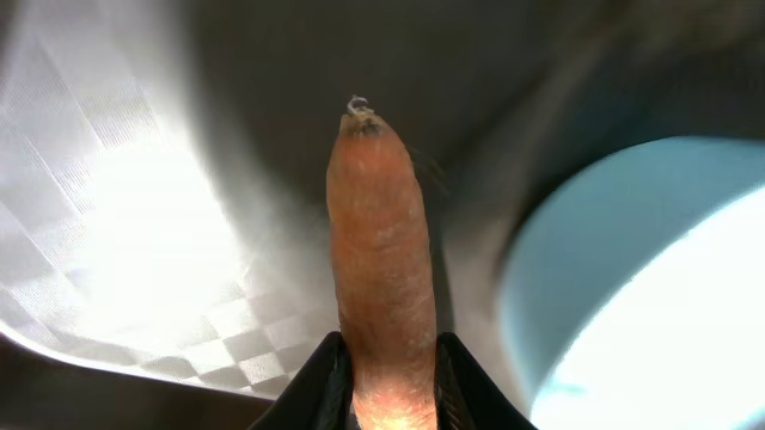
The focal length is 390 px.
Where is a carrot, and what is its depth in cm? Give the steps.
Position in the image: (380, 252)
Edge pixels: (332, 268), (429, 260)
Apparent size = √((429 - 332)² + (268 - 260)²) = 97 px
Real size ≈ 2.2 cm
Distance from the camera = focal length · real size / apparent size = 390 · 2.2 / 97 = 8.8 cm
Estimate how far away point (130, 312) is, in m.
0.108
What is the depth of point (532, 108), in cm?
11.0
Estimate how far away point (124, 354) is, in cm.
11.4
